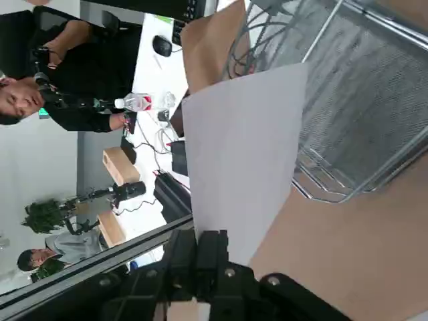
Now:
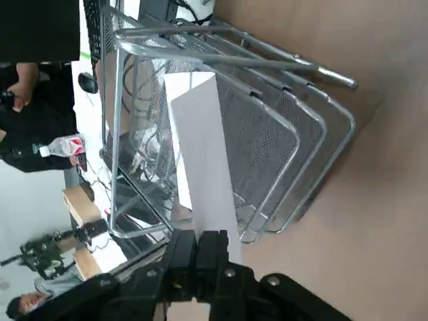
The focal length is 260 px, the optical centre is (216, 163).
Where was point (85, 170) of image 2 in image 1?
[131, 133]
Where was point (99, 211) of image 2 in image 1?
[138, 174]
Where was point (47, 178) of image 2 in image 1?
[61, 143]
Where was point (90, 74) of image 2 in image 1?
[167, 37]
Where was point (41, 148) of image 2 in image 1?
[117, 100]
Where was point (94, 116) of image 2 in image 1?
[160, 79]
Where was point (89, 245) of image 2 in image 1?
[116, 207]
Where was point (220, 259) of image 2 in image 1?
on the gripper
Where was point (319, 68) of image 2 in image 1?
out of view
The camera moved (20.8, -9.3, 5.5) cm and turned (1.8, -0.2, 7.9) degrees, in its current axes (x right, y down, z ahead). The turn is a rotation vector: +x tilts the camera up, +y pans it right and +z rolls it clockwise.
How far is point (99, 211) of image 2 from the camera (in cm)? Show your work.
In image 1: (138, 174)
Lens distortion: small
Corrected for the turn = (138, 174) rotated by (-1.8, 0.2, -7.9) degrees = (142, 193)
Shift in x = 142 - 99 = 43 px
Pixels from centre = 142 - 216 = -74 px
Depth = (focal length * move right - pixels from centre * move ahead) / shift = (260 * 20.8 - (-74) * 5.5) / 43 = (5408 - (-407)) / 43 = 5815 / 43 = 135.2 cm
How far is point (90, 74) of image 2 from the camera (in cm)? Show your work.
In image 1: (167, 37)
Lens distortion: small
Corrected for the turn = (167, 37) rotated by (-1.8, 0.2, -7.9) degrees = (153, 55)
Shift in x = 153 - 90 = 63 px
Pixels from centre = 153 - 216 = -63 px
Depth = (focal length * move right - pixels from centre * move ahead) / shift = (260 * 20.8 - (-63) * 5.5) / 63 = (5408 - (-346.5)) / 63 = 5754.5 / 63 = 91.3 cm
